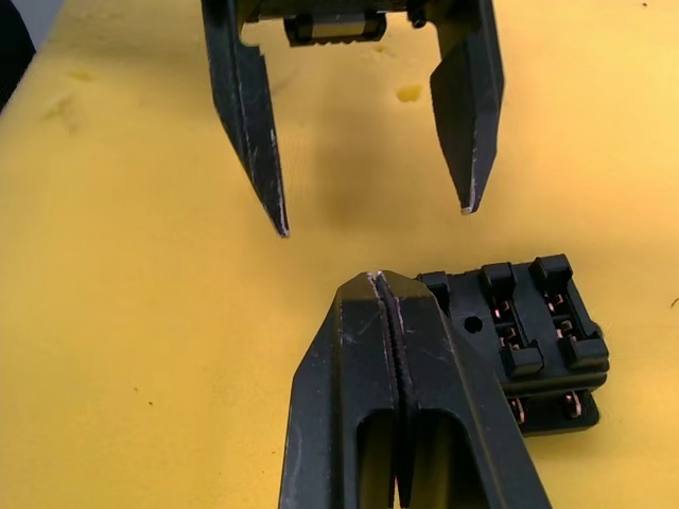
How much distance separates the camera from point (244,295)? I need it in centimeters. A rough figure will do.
~14cm
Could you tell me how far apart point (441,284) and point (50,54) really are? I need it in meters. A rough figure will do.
~0.22m
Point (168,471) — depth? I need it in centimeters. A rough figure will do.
~11cm
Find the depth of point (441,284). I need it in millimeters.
~124mm
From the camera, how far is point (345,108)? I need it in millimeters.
~183mm
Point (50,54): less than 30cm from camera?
yes
